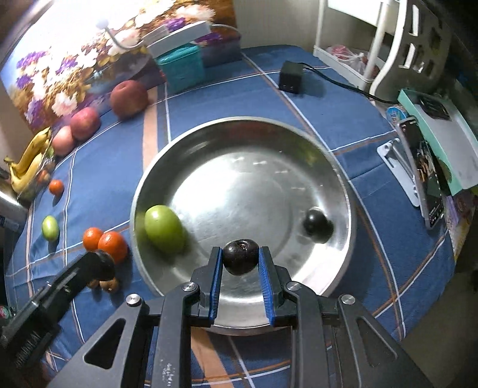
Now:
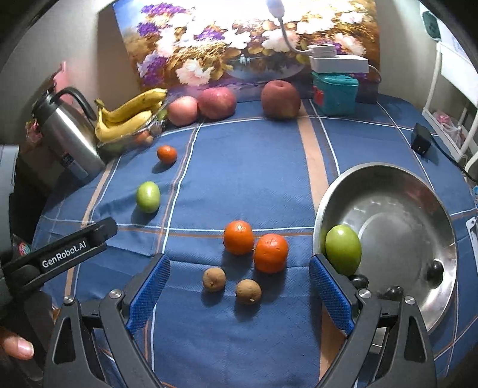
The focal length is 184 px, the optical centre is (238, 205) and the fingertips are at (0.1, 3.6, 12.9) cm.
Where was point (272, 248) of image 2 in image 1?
[103, 245]
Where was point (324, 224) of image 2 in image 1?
[140, 210]
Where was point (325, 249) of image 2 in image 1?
[145, 233]
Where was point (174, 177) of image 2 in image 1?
[64, 204]
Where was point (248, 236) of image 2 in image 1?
[94, 239]
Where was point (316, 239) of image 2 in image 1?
[132, 227]
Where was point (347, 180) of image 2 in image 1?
[166, 157]
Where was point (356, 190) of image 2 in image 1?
[184, 161]
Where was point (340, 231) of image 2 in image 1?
[154, 212]
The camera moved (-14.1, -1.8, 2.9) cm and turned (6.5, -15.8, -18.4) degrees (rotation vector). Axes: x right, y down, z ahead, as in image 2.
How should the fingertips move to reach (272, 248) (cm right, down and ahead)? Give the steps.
Match in image 1: (103, 245)
Lens distortion: too large to triangulate
Depth by eye: about 16.4 cm
Right of the camera: about 3.1 cm
Down from the camera: about 4.0 cm
From the fingertips = (right, down, depth) - fingertips = (3.1, 4.0, 16.4) - (0.1, 3.6, 12.9) = (3.0, 0.4, 3.5) cm
Would closing now pinch that exact spot? no
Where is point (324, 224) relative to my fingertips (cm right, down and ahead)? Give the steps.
Match in image 1: (140, 210)
Lens distortion: too large to triangulate
Depth by eye: about 17.4 cm
Right of the camera: about 8.9 cm
Down from the camera: about 2.0 cm
From the fingertips = (right, down, depth) - fingertips = (8.9, 2.0, 17.4) - (0.1, 3.6, 12.9) = (8.8, -1.6, 4.5) cm
Would closing now pinch that exact spot? no
